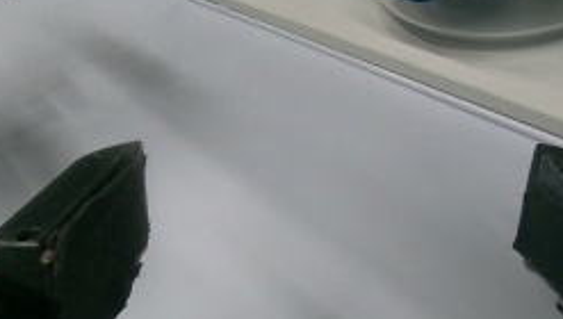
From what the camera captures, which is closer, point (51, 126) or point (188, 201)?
point (188, 201)

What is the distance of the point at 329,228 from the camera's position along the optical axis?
0.193 m

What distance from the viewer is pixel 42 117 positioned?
30.3 centimetres

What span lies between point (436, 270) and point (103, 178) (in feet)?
0.414

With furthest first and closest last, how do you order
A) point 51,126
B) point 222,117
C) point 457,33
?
point 51,126 > point 222,117 > point 457,33

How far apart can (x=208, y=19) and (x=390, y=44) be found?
0.458 ft

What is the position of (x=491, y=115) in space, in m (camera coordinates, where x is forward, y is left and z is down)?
(0.201, -0.086, -0.018)

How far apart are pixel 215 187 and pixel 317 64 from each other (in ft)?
0.284

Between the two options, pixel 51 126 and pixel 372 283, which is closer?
pixel 372 283

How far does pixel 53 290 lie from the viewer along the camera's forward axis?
65 mm

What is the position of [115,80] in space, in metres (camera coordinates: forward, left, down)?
(0.306, 0.103, -0.049)

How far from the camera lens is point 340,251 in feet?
0.607

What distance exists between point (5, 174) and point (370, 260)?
211 millimetres

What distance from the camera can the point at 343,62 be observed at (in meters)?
0.255

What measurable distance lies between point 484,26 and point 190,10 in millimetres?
205

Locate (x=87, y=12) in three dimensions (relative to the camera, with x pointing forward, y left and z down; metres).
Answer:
(0.381, 0.150, -0.114)

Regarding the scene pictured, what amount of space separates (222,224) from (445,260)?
90 mm

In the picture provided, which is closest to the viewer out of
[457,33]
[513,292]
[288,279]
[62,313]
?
[62,313]

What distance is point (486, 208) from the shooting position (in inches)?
7.04

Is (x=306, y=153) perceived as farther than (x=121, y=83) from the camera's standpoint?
No

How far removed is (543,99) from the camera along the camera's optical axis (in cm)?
18.5

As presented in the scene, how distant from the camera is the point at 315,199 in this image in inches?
8.02

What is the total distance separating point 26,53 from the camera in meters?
0.365
